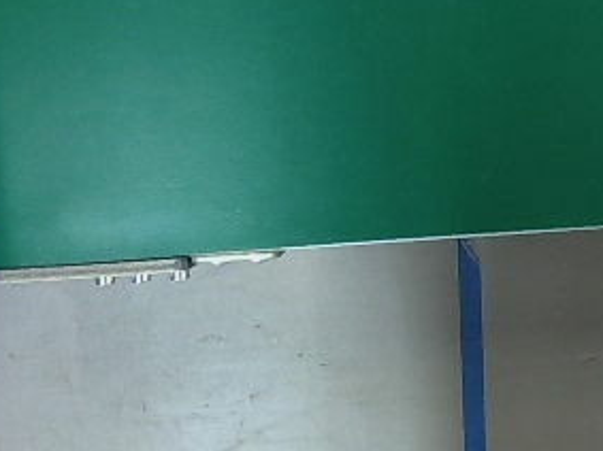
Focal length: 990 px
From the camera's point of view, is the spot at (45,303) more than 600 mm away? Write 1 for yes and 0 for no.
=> 0
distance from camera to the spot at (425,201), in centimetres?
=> 36.0 cm or so.
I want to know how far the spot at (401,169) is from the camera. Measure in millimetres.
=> That's 360 mm.
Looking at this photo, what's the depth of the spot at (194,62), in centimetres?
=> That's 36.5 cm.
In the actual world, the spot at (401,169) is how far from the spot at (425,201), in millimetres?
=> They're about 14 mm apart.
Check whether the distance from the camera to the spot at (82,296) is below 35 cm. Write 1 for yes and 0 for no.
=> 0
